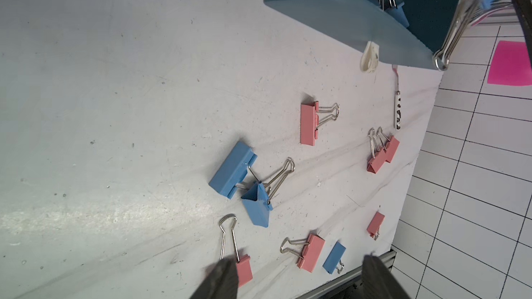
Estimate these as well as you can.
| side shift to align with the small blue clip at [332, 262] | Right 7.4 cm |
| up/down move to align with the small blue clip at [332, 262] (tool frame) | Down 32.0 cm |
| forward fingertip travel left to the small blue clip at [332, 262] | 23.4 cm |
